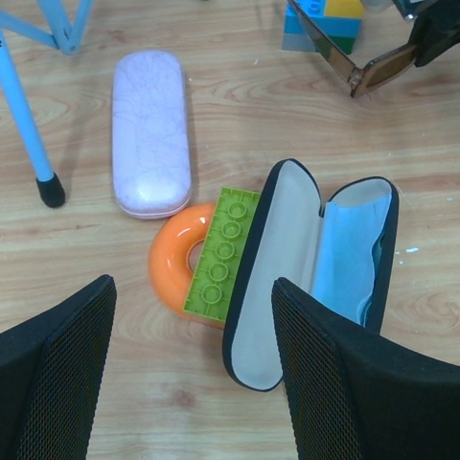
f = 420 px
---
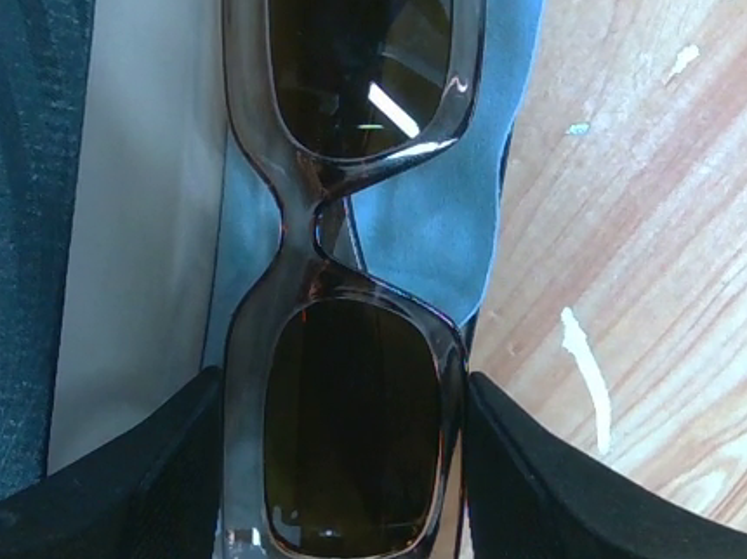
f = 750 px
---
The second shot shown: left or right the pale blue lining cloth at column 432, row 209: Right.
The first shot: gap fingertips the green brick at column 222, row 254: 14.3cm.
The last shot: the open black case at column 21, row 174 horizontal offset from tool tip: Left by 3.9cm.
